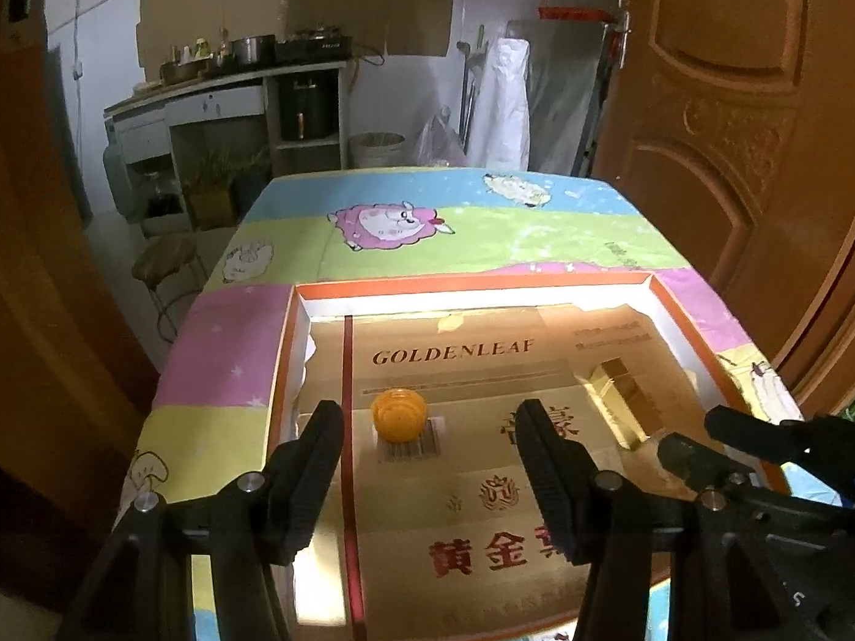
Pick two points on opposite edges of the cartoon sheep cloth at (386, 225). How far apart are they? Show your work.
Real span ≈ 11.1 cm
Edge pixels: (340, 230), (444, 221)
Apparent span = √((444 − 340)² + (230 − 221)²) = 104 px
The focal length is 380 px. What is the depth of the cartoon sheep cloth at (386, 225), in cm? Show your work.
Distance = focal length × real span / apparent span = 380 × 11.1 / 104 = 40.6 cm
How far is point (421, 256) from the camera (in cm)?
34.8
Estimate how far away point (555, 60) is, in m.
1.328
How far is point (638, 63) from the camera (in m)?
0.722
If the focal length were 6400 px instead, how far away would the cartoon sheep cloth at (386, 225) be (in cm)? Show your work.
Distance = focal length × real span / apparent span = 6400 × 11.1 / 104 = 683.1 cm
